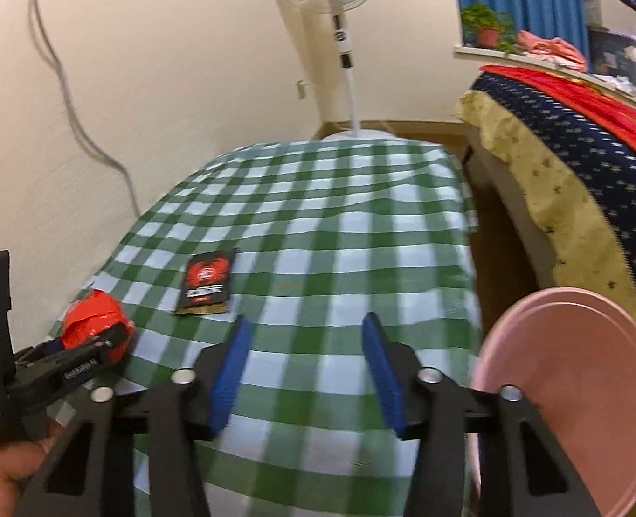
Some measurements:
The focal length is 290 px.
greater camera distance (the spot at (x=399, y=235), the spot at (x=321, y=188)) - the spot at (x=321, y=188)
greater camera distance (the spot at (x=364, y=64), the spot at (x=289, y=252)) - the spot at (x=364, y=64)
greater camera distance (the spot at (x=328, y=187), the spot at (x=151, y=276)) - the spot at (x=328, y=187)
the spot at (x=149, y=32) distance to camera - 33.1 centimetres
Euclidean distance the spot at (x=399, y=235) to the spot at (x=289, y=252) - 11.4 centimetres
